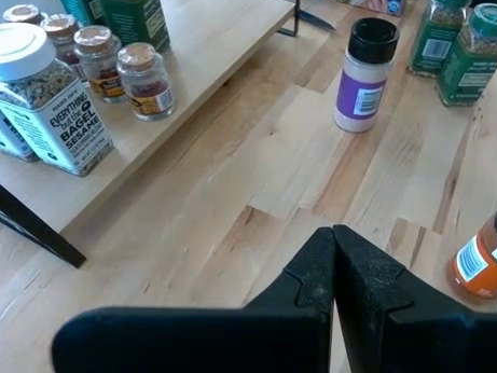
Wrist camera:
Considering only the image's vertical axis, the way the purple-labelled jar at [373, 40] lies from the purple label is up.
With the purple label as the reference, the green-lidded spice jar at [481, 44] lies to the right in the picture.
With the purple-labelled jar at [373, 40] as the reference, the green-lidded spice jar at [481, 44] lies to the right in the picture.
